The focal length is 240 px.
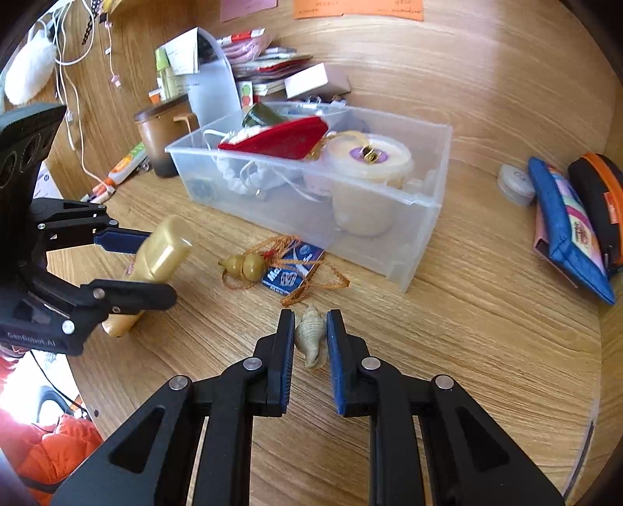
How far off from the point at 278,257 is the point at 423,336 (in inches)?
4.65

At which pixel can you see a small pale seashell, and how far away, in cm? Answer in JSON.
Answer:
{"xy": [310, 336], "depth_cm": 11.7}

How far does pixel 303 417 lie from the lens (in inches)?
4.43

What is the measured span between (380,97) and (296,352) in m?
0.359

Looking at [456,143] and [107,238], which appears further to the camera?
[456,143]

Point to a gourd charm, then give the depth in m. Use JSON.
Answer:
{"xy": [243, 267], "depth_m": 0.168}

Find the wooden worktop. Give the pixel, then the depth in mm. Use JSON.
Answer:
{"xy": [467, 331], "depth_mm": 135}

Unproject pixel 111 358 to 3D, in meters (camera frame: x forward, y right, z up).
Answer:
(0.132, -0.157, -0.080)

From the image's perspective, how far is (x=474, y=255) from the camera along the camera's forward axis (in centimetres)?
17.8

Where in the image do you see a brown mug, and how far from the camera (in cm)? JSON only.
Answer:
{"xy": [161, 134], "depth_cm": 25.2}

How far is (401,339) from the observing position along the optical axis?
139mm

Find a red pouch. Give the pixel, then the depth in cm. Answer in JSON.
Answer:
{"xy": [280, 138], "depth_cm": 15.0}

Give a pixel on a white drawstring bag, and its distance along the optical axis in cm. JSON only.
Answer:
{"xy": [241, 177], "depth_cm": 17.3}

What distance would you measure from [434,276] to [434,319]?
1.48 inches

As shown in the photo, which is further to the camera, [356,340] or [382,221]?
[382,221]

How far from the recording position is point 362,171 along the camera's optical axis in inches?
5.82

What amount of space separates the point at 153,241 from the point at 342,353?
0.121 metres

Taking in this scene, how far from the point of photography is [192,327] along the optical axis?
15.3cm

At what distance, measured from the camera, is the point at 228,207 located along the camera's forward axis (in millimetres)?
222

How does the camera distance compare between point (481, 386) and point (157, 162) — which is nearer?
point (481, 386)

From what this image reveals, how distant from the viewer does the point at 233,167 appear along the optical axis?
169 mm

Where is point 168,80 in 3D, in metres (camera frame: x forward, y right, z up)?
(0.277, -0.242, 0.309)

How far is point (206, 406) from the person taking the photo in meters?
0.063
